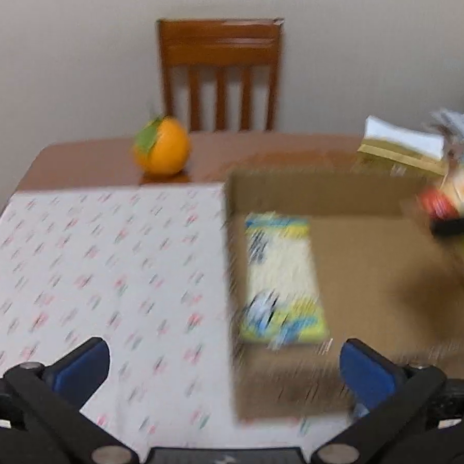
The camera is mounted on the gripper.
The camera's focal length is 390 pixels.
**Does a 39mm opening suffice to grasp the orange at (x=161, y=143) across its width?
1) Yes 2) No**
2

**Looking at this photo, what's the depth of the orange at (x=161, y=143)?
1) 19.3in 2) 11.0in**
1

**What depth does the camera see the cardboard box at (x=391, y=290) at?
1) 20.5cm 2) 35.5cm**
2

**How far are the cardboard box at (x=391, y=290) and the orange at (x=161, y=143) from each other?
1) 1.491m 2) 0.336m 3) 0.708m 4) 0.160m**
2

